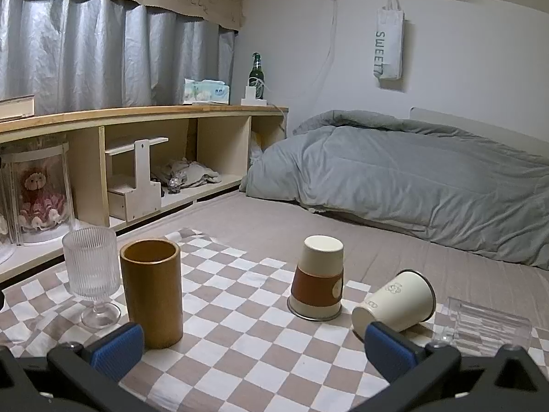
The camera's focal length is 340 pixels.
Consider two statements: the white paper cup at (404, 303) is to the right of the brown wooden cup at (161, 268), and the white paper cup at (404, 303) is to the left of the brown wooden cup at (161, 268). Which statement fails, the first claim or the second claim?
the second claim
Does the left side of the frame lie nearer to the white paper cup at (404, 303) than the right side does?
no
Suppose a fan blew on the brown wooden cup at (161, 268) from the side that faces the centre of the picture. Which way would it get pushed, left or right?
left
